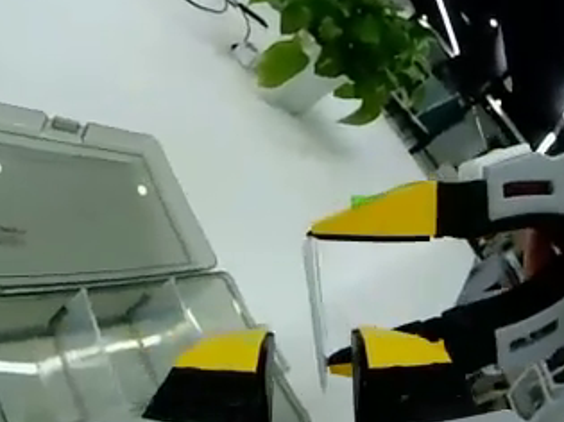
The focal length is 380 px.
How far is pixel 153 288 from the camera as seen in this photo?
0.644 feet

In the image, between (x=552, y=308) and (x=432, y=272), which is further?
(x=432, y=272)

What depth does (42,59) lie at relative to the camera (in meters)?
0.25

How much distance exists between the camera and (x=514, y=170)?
0.13 meters

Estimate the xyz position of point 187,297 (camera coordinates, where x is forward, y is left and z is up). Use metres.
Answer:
(0.230, 0.060, -0.056)

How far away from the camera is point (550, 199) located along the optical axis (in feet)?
0.42

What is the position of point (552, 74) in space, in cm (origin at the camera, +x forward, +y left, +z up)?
(373.3, -349.4, 167.9)

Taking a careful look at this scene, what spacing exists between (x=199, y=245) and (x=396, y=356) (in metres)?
0.18

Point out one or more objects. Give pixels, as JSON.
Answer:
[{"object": "divider", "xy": [314, 292]}]

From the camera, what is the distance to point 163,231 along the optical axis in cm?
24.1

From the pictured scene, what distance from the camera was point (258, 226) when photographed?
0.39m

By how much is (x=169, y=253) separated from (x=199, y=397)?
0.16 meters

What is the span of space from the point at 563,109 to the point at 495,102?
108.0 cm

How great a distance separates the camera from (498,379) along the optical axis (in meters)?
2.32

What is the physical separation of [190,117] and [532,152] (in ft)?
1.15

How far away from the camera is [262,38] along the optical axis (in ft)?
2.73

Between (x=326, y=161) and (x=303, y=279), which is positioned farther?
(x=326, y=161)

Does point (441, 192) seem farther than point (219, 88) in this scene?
No
